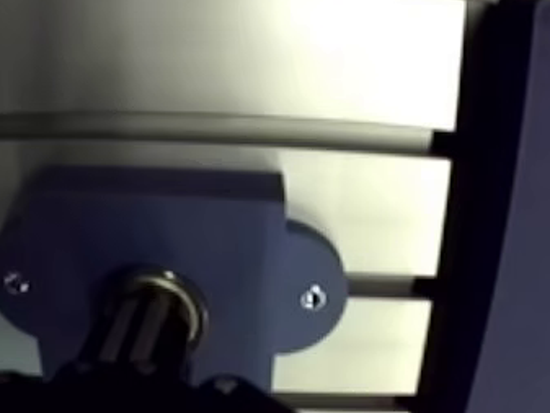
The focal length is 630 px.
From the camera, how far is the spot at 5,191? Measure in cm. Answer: 19.0 centimetres.
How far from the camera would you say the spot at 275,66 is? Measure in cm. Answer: 17.8 centimetres.
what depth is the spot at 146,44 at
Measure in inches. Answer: 6.9 inches.
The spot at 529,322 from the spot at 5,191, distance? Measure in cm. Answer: 18.3 centimetres.
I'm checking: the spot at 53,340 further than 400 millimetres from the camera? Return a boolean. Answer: False
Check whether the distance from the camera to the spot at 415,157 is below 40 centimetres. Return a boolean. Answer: True
